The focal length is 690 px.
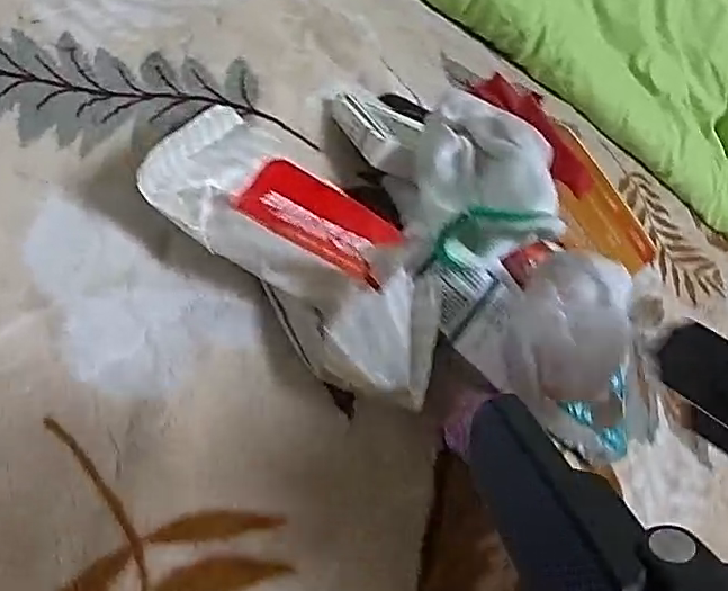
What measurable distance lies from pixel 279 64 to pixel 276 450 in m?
0.191

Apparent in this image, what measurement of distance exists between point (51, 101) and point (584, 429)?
27.1cm

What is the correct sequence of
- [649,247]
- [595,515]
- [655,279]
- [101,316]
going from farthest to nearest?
[655,279] > [649,247] > [101,316] > [595,515]

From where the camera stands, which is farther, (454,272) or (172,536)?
(454,272)

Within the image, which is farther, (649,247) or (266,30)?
(649,247)

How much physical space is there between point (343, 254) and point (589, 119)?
458 mm

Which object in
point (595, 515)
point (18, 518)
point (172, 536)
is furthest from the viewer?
point (172, 536)

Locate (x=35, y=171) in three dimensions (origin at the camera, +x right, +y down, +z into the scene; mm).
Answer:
(-111, -41, 214)

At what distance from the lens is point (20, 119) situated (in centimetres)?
22.1

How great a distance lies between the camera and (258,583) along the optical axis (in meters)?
0.186

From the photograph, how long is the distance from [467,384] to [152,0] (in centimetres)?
23.1

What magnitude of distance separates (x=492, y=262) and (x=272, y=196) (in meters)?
0.087

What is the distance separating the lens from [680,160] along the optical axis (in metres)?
0.630

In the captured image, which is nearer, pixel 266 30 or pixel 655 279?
pixel 266 30

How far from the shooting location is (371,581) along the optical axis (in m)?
0.210

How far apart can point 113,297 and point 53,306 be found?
0.067ft

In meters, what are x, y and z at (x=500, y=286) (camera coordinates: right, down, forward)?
(0.050, -0.003, 0.249)

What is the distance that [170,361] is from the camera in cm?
20.7

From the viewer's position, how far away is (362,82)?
37.5 centimetres

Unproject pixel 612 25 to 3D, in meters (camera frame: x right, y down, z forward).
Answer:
(0.255, -0.253, 0.615)

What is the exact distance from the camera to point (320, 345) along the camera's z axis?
228 mm

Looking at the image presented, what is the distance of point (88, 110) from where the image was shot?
0.801ft

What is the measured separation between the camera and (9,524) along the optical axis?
151 mm
